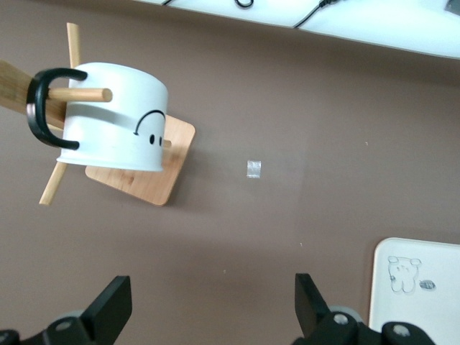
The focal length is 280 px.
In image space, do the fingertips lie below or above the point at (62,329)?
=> above
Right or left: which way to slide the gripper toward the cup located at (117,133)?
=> left
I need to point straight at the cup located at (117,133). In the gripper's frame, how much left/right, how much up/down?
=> 8.6 cm to the left; 9.1 cm up
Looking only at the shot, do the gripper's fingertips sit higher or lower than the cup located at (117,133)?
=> lower
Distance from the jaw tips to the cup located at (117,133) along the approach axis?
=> 7.7 cm
